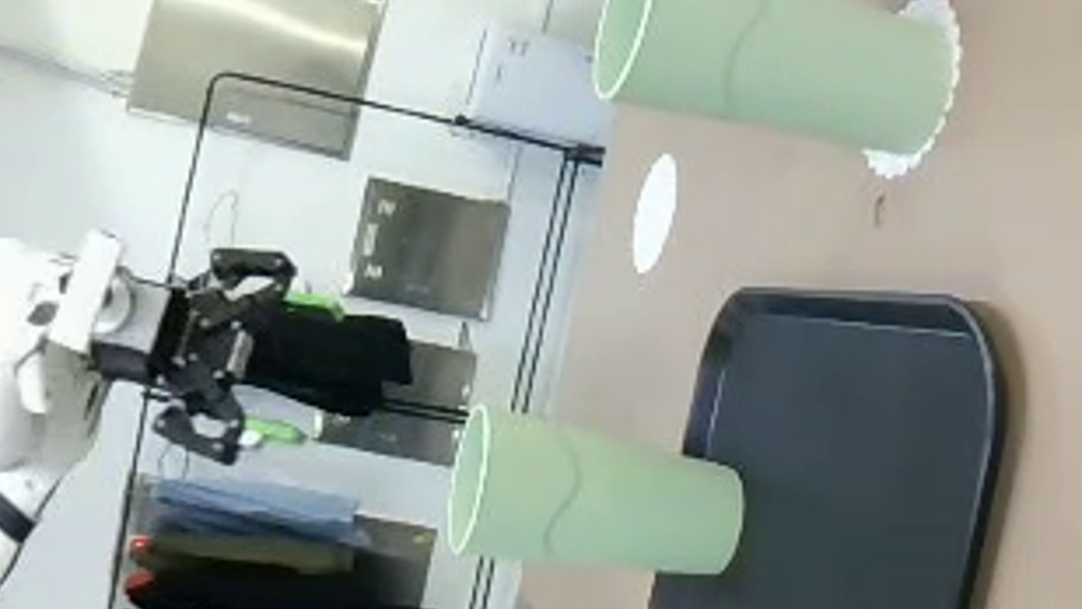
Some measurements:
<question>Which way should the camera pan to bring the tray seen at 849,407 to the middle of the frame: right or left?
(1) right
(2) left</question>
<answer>1</answer>
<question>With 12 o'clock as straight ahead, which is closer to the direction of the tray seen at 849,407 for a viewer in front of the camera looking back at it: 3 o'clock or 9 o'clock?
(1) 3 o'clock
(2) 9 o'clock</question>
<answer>2</answer>
